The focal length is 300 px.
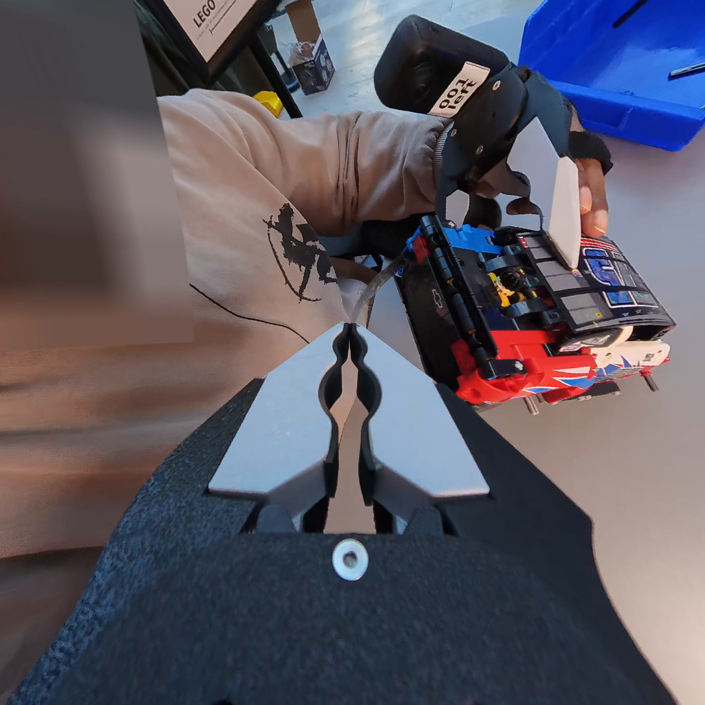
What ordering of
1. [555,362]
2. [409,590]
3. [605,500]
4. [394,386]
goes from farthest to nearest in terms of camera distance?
[605,500], [555,362], [394,386], [409,590]

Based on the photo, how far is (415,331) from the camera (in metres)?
0.186

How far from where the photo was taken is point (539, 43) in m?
0.355

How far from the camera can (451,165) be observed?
246 millimetres

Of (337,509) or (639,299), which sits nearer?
(639,299)

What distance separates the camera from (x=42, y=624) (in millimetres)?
199

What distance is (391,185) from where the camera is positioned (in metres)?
0.375

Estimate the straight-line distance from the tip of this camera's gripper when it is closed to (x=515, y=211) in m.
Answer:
0.211

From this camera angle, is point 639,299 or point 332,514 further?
point 332,514

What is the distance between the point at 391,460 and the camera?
7.1cm

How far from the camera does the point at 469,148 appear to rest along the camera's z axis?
231mm

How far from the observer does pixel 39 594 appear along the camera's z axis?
202 mm

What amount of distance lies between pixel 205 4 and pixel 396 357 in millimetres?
685

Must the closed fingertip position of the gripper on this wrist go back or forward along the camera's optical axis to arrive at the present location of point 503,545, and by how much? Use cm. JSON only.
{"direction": "back", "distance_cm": 9.8}

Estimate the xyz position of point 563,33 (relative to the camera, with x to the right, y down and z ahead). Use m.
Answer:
(0.260, -0.394, 0.366)

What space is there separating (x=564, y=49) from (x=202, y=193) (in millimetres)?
488

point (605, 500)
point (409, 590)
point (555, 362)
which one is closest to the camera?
point (409, 590)

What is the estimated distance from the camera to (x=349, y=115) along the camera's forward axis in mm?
412

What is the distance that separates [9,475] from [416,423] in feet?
0.909

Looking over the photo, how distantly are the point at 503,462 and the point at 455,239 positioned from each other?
0.142 metres

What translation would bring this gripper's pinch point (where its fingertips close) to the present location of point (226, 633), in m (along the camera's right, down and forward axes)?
(-0.018, 0.054, -0.111)

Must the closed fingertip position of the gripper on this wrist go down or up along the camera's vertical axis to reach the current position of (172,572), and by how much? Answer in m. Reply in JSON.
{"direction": "down", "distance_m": 0.050}

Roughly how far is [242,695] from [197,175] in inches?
14.87

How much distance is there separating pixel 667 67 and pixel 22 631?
808 millimetres

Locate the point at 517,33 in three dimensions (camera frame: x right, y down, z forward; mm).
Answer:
(261, -506, 469)

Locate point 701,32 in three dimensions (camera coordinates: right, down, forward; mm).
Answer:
(417, -383, 354)

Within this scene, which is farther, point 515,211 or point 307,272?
point 307,272
